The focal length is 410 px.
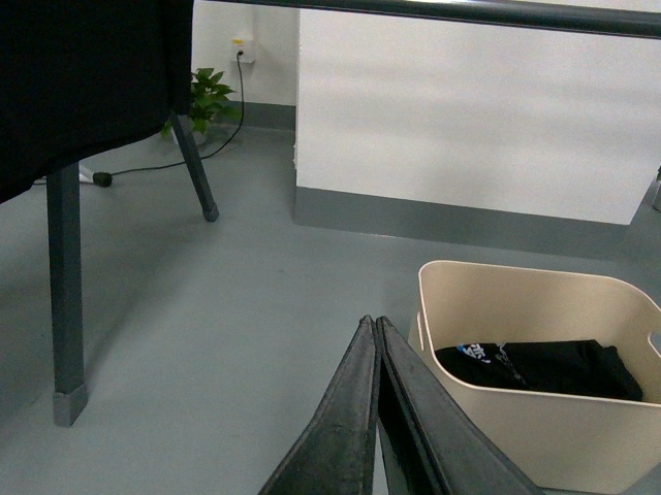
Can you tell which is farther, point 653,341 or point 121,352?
point 121,352

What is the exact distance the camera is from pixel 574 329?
726mm

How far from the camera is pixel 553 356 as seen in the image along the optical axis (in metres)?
0.712

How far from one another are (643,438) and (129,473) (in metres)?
0.694

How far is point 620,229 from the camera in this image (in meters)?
1.107

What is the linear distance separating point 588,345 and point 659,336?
10.7cm

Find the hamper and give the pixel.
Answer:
(537, 411)

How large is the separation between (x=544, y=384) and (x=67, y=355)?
76.0 centimetres

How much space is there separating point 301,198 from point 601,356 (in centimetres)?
77.3

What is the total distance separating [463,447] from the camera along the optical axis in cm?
6.2

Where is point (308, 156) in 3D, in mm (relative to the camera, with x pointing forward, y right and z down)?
(1060, -56, -250)

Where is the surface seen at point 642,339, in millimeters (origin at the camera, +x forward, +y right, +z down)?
(628, 481, 133)

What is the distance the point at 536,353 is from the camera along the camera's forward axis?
2.374 ft

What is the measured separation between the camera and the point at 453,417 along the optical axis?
6.7cm

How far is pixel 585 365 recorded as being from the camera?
27.03 inches

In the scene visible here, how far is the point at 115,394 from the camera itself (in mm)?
701

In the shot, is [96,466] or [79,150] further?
[96,466]

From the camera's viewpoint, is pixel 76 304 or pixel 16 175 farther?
pixel 76 304
